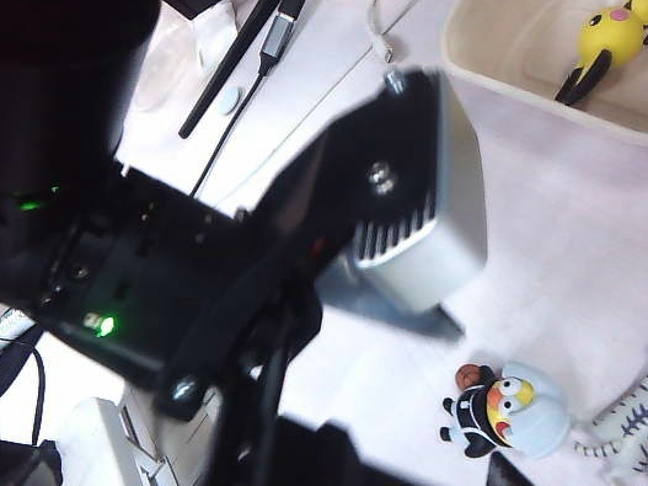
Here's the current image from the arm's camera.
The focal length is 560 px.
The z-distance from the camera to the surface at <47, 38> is 4.2 in.
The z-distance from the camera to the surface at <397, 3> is 18.3 in.
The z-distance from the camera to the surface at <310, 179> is 5.9 in.
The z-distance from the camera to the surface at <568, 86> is 12.5 in.
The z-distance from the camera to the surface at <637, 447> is 9.4 in.
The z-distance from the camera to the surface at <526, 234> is 12.2 in.
